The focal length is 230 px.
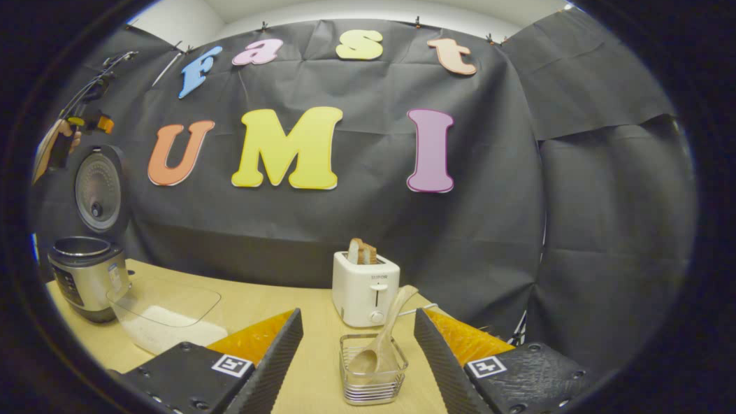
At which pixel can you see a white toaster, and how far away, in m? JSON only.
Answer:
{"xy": [364, 296], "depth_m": 0.421}

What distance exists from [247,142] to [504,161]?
0.879 metres

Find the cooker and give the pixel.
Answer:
(85,275)

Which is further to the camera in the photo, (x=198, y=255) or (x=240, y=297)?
(x=198, y=255)

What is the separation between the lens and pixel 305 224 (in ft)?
2.152

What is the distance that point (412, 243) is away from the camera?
2.281 ft

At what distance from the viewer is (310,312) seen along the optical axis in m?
0.484

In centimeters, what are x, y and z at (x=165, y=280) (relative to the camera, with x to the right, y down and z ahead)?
(-66.5, 25.3, 48.8)

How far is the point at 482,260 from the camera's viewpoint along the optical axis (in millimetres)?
671

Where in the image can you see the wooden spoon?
(393, 310)

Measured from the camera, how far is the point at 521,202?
0.668 metres

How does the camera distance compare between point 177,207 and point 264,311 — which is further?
point 177,207

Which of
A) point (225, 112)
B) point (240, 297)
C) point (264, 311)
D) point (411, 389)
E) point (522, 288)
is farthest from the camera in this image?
point (225, 112)

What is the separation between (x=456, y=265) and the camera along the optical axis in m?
0.686

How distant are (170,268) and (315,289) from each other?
600 mm

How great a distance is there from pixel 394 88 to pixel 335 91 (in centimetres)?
20.6

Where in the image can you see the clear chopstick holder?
[372,376]

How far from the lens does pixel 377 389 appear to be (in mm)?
183

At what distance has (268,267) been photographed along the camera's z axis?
64.4cm

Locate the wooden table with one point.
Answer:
(305, 403)

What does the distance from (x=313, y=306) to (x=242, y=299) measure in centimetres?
19.9

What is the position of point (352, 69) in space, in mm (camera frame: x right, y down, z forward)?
(-47, -592, 723)
